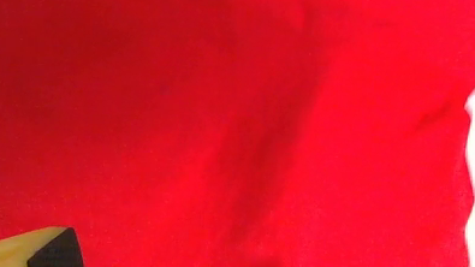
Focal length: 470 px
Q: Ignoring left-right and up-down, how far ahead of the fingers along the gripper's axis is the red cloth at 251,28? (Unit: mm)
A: 80 millimeters forward.
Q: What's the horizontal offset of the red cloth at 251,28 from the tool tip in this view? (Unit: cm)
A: 1.0 centimeters to the left or so.
